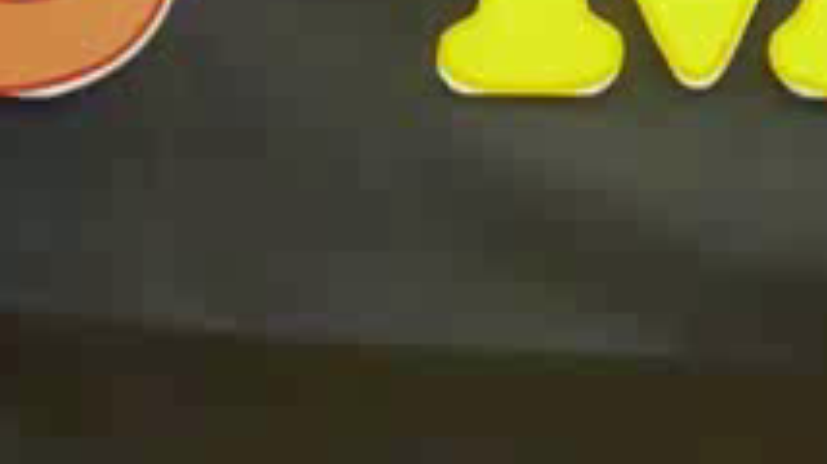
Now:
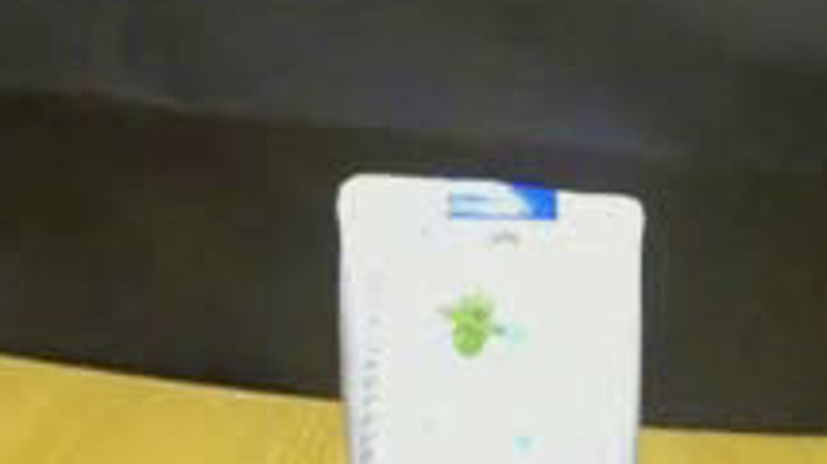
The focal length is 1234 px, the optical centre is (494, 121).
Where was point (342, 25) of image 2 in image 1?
[372, 255]
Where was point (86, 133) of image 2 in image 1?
[147, 351]
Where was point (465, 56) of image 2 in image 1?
[482, 279]
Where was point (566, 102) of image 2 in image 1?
[572, 314]
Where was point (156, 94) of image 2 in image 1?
[208, 316]
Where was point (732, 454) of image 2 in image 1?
out of view
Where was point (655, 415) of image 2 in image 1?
out of view
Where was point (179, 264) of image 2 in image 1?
out of view
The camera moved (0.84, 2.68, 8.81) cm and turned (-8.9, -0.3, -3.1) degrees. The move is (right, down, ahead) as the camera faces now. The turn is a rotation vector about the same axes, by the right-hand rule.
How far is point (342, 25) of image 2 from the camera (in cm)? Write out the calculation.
Match in image 1: (372, 255)
Lens distortion: too large to triangulate
Depth ≈ 62.6 cm
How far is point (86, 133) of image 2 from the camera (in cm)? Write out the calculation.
Match in image 1: (147, 351)
Lens distortion: too large to triangulate
Depth ≈ 63.8 cm
